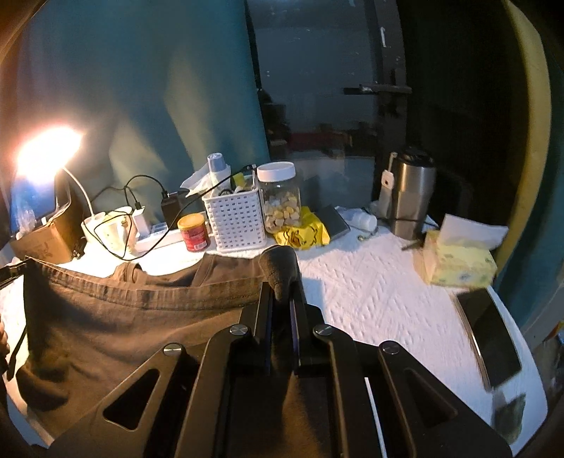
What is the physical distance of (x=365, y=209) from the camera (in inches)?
18.38

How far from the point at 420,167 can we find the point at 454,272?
0.576 ft

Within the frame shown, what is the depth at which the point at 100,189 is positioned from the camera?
1.422 feet

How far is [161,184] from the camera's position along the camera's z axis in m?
0.42

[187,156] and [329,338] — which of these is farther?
[187,156]

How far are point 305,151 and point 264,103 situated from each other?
0.16m

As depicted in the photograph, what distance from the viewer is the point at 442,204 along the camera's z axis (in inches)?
12.59

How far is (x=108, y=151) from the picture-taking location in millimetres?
361

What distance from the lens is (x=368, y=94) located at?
0.40 meters

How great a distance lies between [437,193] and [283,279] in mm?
386

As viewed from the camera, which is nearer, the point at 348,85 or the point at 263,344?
the point at 263,344

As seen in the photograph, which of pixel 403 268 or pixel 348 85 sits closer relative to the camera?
pixel 403 268

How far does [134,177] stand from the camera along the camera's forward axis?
384mm

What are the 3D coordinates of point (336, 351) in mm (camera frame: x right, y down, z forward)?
(19, 41, 63)

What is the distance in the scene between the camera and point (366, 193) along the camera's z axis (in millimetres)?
547

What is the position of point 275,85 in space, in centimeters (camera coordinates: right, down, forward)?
(-0.9, -31.8, 40.3)

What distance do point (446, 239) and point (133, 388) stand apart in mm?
354
